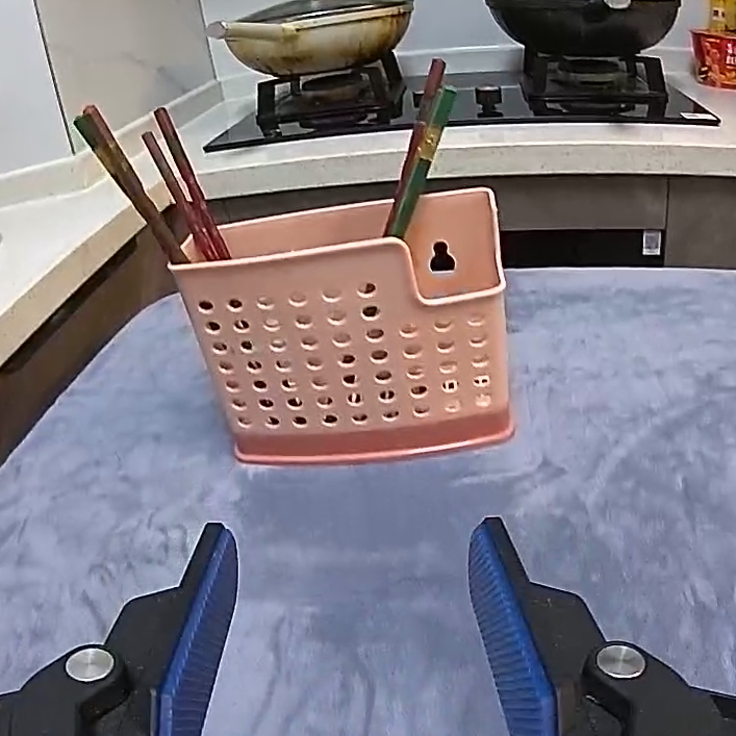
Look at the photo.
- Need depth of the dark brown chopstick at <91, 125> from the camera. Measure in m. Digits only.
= 0.30
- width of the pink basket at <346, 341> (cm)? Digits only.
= 18
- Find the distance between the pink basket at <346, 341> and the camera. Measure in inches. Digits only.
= 14
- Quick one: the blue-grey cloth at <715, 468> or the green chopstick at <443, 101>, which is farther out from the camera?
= blue-grey cloth
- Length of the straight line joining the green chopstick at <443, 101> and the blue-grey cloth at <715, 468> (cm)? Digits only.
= 26
